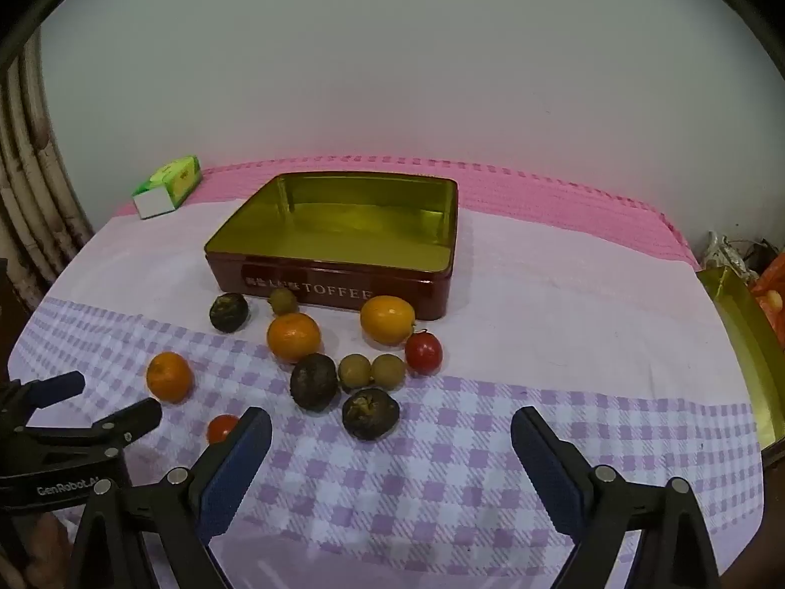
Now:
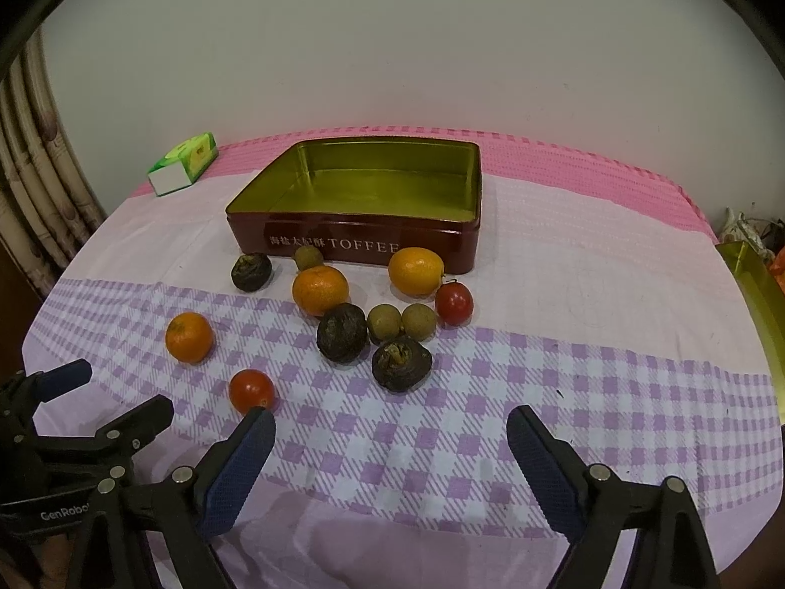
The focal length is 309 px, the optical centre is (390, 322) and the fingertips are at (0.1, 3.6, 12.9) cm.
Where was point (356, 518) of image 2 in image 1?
[327, 556]
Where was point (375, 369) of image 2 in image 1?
[345, 418]
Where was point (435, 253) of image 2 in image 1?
[406, 302]
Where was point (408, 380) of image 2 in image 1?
[376, 430]
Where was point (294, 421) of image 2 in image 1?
[268, 465]
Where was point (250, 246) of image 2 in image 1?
[228, 285]
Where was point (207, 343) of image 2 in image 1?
[186, 384]
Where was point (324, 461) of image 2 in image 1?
[296, 503]
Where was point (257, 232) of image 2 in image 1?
[234, 272]
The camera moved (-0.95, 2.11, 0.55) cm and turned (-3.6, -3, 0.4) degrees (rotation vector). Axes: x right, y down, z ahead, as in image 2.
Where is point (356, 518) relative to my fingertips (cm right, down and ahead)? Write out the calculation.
Match in image 1: (327, 556)
Lens distortion: too large to triangulate
Depth ≈ 14.7 cm
Right of the camera ≈ -1.9 cm
Down from the camera ≈ 10.9 cm
Offset = (right, down, depth) − fingertips = (-1.9, 10.9, 14.7) − (0.1, 3.6, 12.9) = (-2.0, 7.3, 1.8) cm
Between the fingers? no
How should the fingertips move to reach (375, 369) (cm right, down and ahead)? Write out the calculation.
Match in image 1: (345, 418)
Lens distortion: too large to triangulate
Depth ≈ 18.9 cm
Right of the camera = (x − centre x) × depth ÷ focal length = (375 − 390) × 18.9 ÷ 309 = -0.9 cm
Down from the camera = (y − centre y) × depth ÷ focal length = (369 − 322) × 18.9 ÷ 309 = 2.9 cm
Offset = (right, down, depth) − fingertips = (-0.9, 2.9, 18.9) − (0.1, 3.6, 12.9) = (-1.0, -0.7, 6.0) cm
Between the fingers? no
